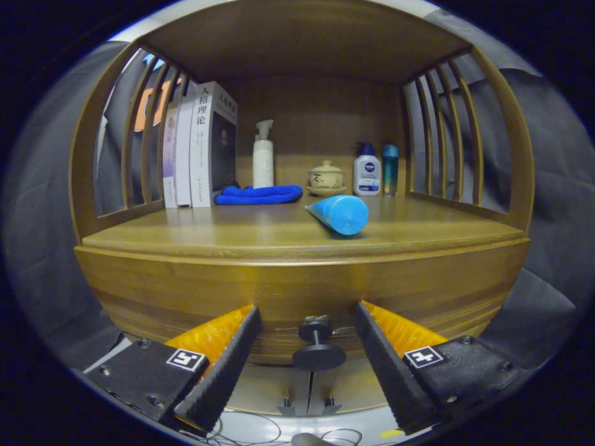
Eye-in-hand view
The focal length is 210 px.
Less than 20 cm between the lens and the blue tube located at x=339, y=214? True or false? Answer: true
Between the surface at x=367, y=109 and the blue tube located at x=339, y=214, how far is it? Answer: 43.9 cm
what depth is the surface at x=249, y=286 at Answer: 12.6 cm
